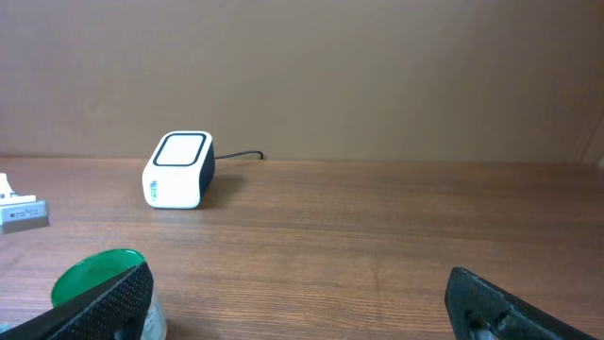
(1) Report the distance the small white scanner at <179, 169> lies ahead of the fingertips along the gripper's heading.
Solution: 35.0 centimeters
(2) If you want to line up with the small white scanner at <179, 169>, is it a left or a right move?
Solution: left
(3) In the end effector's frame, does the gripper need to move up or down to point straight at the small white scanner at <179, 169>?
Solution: down
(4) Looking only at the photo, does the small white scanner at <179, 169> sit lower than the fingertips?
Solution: no
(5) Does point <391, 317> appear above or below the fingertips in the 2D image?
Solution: below
